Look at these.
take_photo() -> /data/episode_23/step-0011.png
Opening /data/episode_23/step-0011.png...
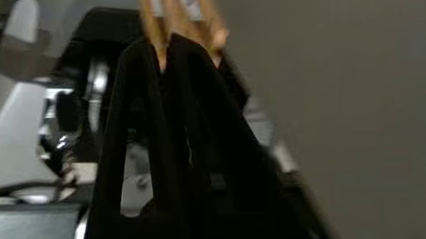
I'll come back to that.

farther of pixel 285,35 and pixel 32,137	Pixel 32,137.
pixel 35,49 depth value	673mm.
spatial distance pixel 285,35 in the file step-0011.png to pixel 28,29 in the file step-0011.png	467mm.
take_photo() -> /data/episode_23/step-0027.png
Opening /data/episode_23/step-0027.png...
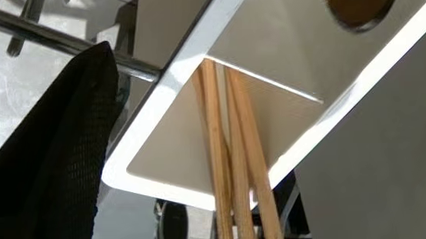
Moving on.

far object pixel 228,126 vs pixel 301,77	Pixel 228,126.
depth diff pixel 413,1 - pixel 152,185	-57mm.
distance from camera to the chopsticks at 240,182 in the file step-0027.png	233mm.
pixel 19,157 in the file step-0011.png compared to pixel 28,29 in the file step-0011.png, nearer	Pixel 28,29 in the file step-0011.png.
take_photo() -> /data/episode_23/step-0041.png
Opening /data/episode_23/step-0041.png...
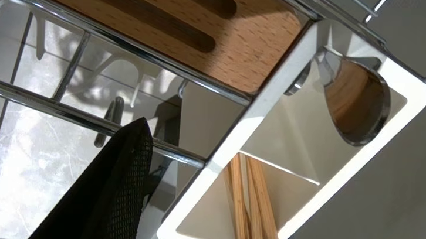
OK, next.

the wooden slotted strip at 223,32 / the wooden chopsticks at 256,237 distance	135mm.
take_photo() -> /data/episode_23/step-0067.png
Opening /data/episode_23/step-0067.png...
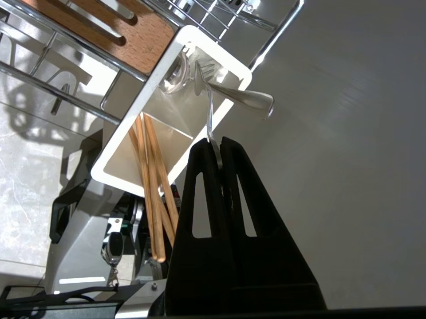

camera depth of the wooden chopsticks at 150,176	283mm.
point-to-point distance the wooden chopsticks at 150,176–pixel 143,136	50mm.
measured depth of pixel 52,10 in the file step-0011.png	646mm.
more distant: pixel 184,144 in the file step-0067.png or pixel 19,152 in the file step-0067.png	Pixel 19,152 in the file step-0067.png.
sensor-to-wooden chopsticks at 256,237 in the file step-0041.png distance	236mm.
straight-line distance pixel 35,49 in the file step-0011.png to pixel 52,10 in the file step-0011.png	63mm.
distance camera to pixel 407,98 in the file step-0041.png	178mm.
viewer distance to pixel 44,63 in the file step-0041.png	834mm.
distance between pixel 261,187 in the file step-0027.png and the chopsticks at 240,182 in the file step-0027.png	10mm.
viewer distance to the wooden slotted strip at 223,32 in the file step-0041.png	162mm.
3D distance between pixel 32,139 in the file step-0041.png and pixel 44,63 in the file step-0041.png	204mm.
